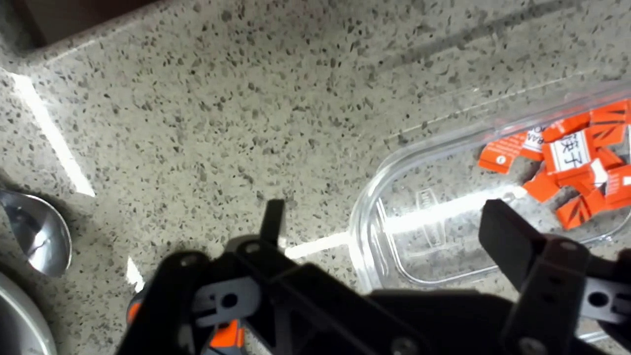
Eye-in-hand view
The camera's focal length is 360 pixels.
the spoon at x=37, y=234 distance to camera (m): 0.222
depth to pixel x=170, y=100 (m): 0.215
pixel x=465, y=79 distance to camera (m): 0.209
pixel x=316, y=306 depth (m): 0.083
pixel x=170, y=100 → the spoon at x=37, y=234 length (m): 0.117
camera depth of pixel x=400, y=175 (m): 0.226
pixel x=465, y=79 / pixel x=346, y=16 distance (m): 0.077
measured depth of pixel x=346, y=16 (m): 0.200
